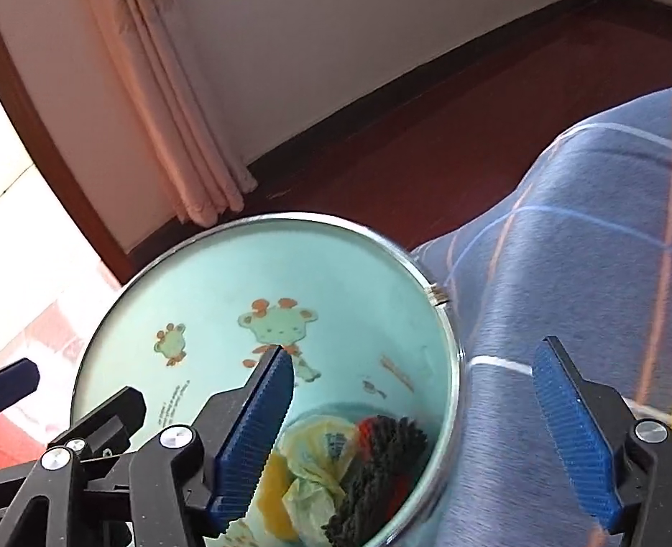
**Tell me which of the spot at pixel (140, 310) and the spot at pixel (346, 77) sits nearer to the lens. Reply in plain English.**
The spot at pixel (140, 310) is closest.

**Say the depth of the spot at pixel (338, 93). A rough figure will do. Reply in plain English.**
Looks like 51 inches.

**If you stretched a string from the spot at pixel (338, 93) straight to the spot at pixel (301, 246), how long would it be? A rough figure will do. Reply in plain English.**
Straight line: 45 inches.

